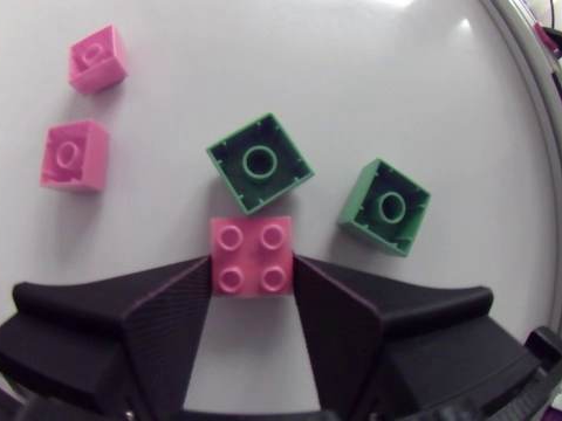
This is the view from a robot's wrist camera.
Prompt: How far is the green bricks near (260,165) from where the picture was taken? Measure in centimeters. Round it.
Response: Depth: 11 cm.

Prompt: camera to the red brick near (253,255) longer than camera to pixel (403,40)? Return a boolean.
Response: false

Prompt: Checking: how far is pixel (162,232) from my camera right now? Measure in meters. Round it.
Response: The camera is 0.12 m from pixel (162,232).

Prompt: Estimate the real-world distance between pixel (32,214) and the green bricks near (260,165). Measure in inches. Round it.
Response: Just about 6 in.

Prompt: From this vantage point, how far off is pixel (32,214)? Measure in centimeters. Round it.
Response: I'd say 11 cm.

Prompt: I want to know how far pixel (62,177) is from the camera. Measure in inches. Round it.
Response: Around 4 in.

